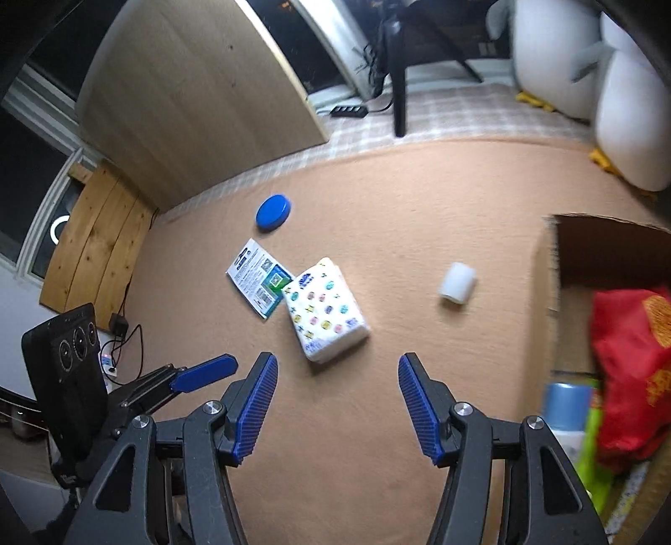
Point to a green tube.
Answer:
[593,457]

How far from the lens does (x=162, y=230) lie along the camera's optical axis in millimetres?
547

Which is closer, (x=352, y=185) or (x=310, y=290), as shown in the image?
(x=310, y=290)

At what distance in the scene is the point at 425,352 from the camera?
0.601ft

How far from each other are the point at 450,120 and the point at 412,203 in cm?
15.0

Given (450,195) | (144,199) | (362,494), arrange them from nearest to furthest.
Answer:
(362,494), (450,195), (144,199)

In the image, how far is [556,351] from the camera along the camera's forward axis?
0.09 meters

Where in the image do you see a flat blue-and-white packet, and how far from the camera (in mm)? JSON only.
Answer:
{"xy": [259, 277], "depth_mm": 284}

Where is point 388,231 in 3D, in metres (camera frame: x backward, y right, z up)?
(-0.234, 0.048, 0.055)

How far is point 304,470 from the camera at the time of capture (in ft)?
0.62

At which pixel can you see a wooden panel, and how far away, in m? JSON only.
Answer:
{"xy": [201, 97], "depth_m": 0.282}

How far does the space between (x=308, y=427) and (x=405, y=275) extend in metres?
0.16

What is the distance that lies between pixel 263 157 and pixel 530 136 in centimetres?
39.9

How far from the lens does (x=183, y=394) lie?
0.29 m

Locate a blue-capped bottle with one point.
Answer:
(563,414)

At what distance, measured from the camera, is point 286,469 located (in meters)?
0.20

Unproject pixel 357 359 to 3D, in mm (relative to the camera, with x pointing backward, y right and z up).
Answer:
(-206, 16, -57)

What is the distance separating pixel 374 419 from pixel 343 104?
45.4 cm

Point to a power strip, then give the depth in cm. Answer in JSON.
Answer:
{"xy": [349, 110], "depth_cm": 33.5}

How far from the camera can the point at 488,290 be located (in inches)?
6.87

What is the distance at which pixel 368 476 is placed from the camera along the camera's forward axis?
0.538 ft

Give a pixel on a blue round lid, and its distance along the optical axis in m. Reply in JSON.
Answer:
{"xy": [274, 211], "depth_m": 0.307}

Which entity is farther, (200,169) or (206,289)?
(200,169)
